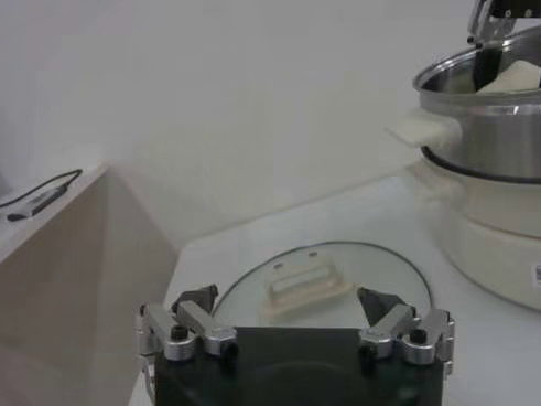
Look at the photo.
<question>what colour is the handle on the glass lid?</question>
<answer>cream or off-white</answer>
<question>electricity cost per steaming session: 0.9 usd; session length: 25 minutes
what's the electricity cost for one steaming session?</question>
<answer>0.9 usd</answer>
<question>Which is further into the scene, the spot located at (x=363, y=276) or the spot at (x=507, y=148)?</question>
<answer>The spot located at (x=363, y=276)</answer>
<question>Does the spot at (x=65, y=351) appear deeper in the image than the spot at (x=252, y=294)? Yes or no?</question>
<answer>Yes</answer>
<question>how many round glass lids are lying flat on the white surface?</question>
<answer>just one</answer>
<question>which is deeper the spot at (x=213, y=265) or the spot at (x=75, y=262)</question>
<answer>The spot at (x=75, y=262)</answer>
<question>camera to the steamer located at (x=538, y=121) longer than camera to the spot at (x=14, y=134)? Yes or no?</question>
<answer>No</answer>
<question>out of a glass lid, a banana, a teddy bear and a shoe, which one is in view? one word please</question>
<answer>lid</answer>
